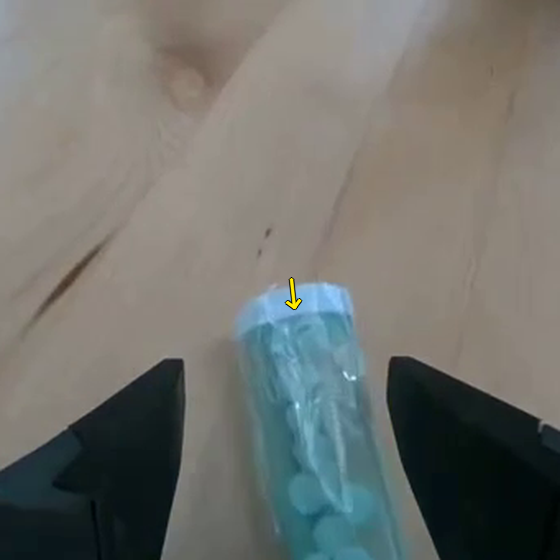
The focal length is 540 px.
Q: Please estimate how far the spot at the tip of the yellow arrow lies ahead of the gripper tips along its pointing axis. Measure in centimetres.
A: Approximately 1.3 cm
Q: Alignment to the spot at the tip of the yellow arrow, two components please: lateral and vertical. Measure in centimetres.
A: Left by 0.0 cm, up by 1.1 cm
